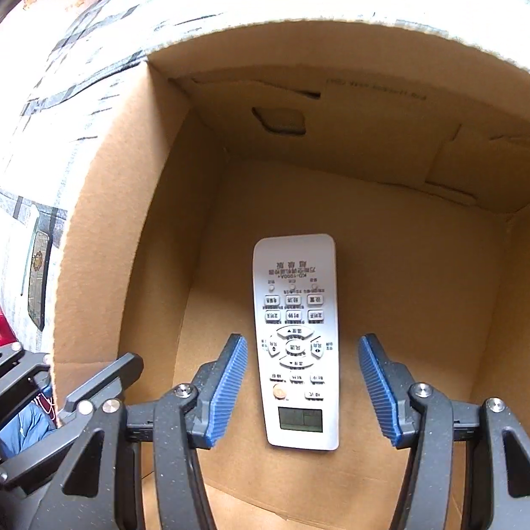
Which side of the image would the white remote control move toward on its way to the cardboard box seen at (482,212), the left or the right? right
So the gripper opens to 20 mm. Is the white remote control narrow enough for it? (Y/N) N
